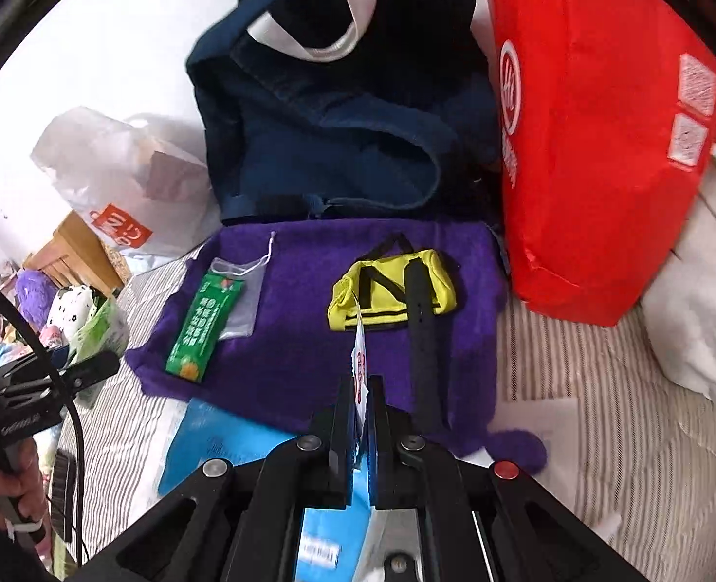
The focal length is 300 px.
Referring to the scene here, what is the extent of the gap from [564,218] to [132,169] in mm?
465

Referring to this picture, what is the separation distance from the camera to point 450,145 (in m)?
0.212

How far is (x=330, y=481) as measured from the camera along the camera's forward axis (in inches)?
2.59

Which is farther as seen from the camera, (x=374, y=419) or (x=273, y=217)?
(x=273, y=217)

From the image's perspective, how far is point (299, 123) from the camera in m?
0.321

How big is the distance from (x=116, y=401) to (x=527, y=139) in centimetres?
50.9

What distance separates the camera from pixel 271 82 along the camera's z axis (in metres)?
0.219

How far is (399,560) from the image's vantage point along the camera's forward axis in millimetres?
137

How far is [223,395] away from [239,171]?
0.297 metres

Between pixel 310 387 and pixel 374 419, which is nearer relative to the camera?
pixel 374 419

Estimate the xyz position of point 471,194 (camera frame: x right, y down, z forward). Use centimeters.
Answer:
(10.6, -9.1, 25.7)

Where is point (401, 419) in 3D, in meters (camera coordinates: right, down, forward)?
(0.014, 0.041, 0.089)

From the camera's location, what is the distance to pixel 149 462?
21.7 centimetres

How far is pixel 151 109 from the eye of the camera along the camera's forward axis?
369mm

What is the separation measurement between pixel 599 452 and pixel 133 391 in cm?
48.3

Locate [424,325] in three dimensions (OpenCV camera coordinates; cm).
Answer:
(5.0, 2.6, 22.3)

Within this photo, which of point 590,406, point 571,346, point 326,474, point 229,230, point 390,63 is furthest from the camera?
point 229,230

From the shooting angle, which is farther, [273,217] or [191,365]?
[273,217]

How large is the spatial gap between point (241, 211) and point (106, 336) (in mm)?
217

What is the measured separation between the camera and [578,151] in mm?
115

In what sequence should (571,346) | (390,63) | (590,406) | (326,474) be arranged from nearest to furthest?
(326,474) < (590,406) < (571,346) < (390,63)

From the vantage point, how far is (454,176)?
0.218 m

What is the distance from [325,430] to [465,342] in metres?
0.162
